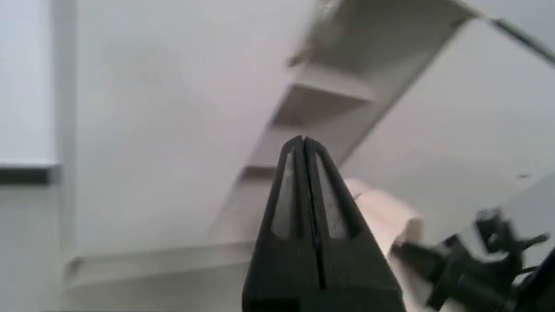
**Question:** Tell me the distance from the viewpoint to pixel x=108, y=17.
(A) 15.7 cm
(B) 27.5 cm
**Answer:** B

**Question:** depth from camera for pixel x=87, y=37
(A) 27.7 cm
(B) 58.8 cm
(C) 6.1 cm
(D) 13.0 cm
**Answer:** A

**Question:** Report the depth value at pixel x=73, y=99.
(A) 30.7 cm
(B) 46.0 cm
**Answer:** A

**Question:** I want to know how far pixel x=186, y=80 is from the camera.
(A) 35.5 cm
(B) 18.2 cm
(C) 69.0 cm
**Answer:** A

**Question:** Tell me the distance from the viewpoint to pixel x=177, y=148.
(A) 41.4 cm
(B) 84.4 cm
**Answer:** A

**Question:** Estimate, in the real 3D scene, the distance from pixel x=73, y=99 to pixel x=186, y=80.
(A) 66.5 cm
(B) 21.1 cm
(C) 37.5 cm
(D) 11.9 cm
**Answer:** D

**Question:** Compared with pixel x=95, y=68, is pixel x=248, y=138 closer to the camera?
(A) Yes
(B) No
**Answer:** B

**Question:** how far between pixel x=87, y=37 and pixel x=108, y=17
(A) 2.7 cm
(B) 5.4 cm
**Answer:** A

